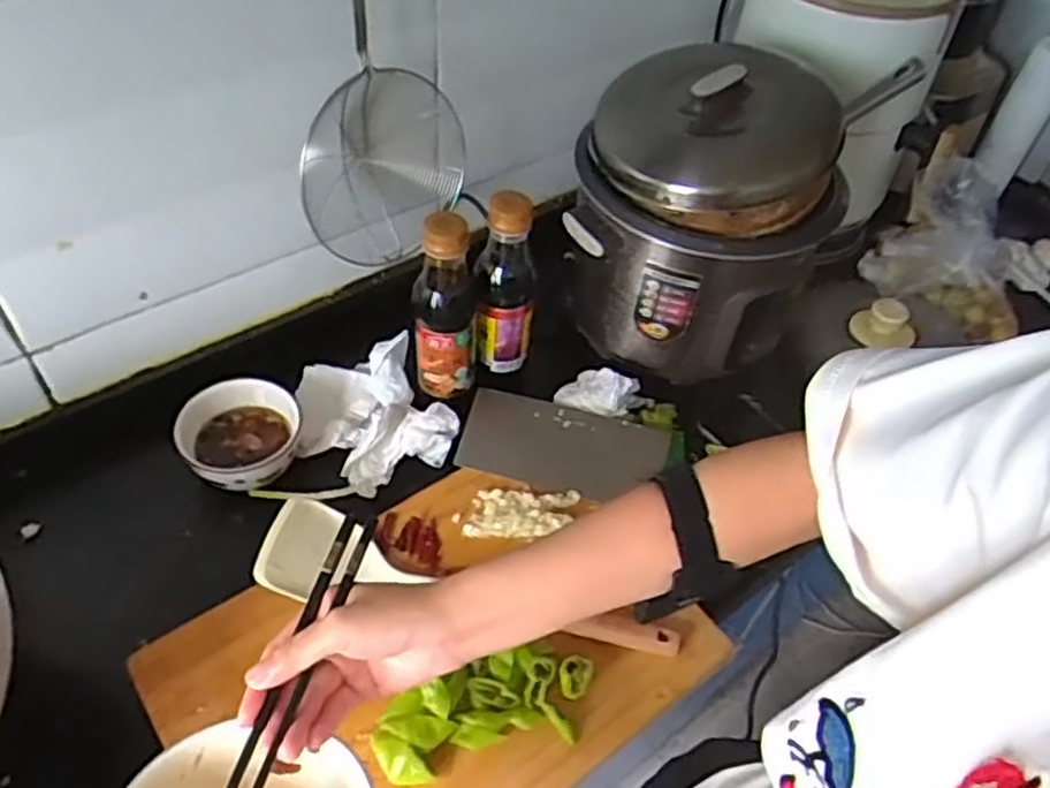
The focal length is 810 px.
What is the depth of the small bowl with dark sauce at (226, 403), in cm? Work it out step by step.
Edge pixels: (172, 432), (299, 432)
Physical size ≈ 12.8 cm
Apparent size = 299 - 172 = 127 px
Depth = focal length * physical size / apparent size = 810 * 12.8 / 127 = 81.6 cm
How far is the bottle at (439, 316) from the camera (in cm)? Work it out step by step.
Edge pixels: (443, 210), (443, 400)
Physical size ≈ 19.4 cm
Apparent size = 400 - 210 = 190 px
Depth = focal length * physical size / apparent size = 810 * 19.4 / 190 = 82.7 cm
